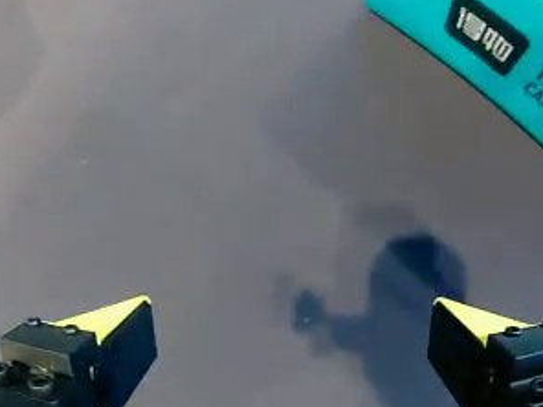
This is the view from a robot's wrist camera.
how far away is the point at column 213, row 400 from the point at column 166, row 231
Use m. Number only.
0.152
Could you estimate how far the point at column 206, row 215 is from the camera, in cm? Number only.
31.5
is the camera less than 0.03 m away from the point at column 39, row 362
No.
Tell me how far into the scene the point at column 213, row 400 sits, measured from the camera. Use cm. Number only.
30.0
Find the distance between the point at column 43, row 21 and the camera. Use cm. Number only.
39.9
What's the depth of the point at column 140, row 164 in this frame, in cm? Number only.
33.5
